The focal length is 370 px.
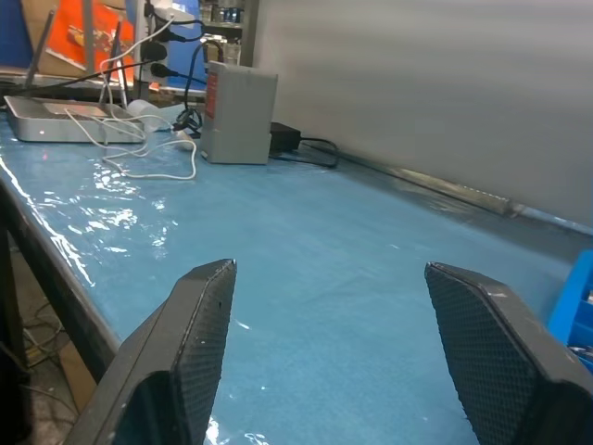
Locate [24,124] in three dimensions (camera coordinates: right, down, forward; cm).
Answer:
(-44.3, -16.7, 58.5)

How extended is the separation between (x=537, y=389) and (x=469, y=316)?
0.023 metres

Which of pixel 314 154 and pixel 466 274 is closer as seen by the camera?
pixel 466 274

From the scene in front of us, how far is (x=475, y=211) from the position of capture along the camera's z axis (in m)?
0.686

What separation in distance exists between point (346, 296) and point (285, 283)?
0.057 meters

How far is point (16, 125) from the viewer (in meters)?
0.590

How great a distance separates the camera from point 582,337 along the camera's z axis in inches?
10.65

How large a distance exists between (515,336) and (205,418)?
0.065 metres

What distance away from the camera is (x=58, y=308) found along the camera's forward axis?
0.312m

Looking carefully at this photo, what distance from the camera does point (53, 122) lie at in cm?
60.2

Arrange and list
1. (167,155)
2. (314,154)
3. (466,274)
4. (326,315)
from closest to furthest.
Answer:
(466,274)
(326,315)
(167,155)
(314,154)

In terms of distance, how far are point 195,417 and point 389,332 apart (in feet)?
0.791

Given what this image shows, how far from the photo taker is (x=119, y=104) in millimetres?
861

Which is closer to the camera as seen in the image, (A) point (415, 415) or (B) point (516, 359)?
(B) point (516, 359)

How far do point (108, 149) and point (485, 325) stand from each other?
27.18 inches

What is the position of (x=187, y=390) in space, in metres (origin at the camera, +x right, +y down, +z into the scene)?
(-0.020, 0.030, 0.066)

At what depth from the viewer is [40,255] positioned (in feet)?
1.122

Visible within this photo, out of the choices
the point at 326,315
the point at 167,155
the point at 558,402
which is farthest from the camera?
the point at 167,155

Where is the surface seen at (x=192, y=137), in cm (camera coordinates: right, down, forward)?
(-20.5, -17.6, 71.6)

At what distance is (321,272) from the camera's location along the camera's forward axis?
36.4cm

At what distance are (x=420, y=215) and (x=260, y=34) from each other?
780 millimetres

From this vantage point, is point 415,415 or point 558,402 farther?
point 415,415

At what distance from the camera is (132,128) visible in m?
0.688
